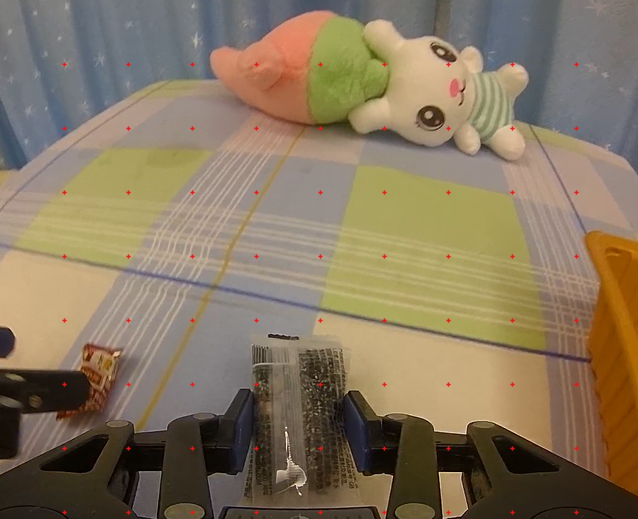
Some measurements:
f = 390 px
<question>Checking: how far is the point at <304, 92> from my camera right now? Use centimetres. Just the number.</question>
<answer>37.3</answer>
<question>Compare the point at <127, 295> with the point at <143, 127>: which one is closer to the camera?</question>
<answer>point at <127, 295></answer>
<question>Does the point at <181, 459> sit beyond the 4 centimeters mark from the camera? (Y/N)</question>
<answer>Y.</answer>
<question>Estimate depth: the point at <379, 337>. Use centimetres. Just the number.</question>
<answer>22.5</answer>
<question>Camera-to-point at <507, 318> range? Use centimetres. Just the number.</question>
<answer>23.5</answer>
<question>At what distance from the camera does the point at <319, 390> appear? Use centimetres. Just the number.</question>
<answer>14.1</answer>
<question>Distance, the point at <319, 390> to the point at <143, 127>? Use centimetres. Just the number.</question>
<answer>44.8</answer>
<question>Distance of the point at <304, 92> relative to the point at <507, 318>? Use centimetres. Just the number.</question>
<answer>28.1</answer>
